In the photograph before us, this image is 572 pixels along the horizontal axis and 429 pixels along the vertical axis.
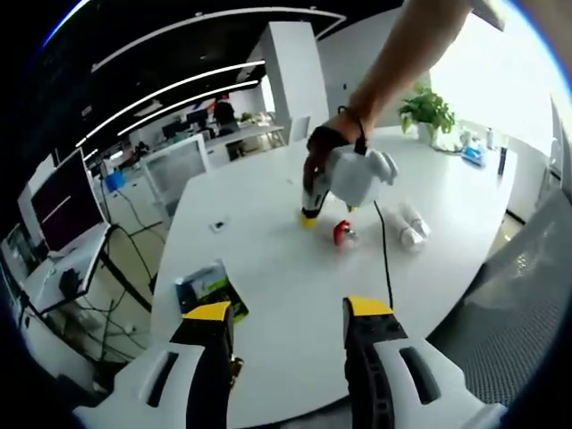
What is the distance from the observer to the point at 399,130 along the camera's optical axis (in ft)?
4.055

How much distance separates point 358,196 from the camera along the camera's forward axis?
23.7cm

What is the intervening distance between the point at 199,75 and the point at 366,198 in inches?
207.02

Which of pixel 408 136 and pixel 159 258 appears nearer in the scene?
pixel 408 136

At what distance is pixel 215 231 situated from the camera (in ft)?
1.541

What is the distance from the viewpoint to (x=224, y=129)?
136.77 inches

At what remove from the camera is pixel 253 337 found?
22.3 cm

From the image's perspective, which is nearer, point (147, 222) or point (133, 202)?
point (133, 202)

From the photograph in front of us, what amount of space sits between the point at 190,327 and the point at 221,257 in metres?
0.324

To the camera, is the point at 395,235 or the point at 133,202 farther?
the point at 133,202

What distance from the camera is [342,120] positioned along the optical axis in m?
0.259

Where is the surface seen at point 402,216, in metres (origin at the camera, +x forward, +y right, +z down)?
(0.340, 0.232, 0.005)

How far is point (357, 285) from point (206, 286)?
0.879 ft

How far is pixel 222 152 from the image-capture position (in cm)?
223.2

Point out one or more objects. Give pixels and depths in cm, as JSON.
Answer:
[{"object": "potted plant", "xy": [427, 112], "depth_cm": 72.3}, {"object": "tubes", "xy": [410, 235], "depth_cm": 29.1}, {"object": "red-collared bottle", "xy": [340, 234], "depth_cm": 34.1}, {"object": "green packet", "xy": [207, 290], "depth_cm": 30.4}]

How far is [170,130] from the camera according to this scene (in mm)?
4231

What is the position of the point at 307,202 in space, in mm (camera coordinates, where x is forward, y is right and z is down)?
(321, 30, -21)

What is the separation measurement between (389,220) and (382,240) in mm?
47
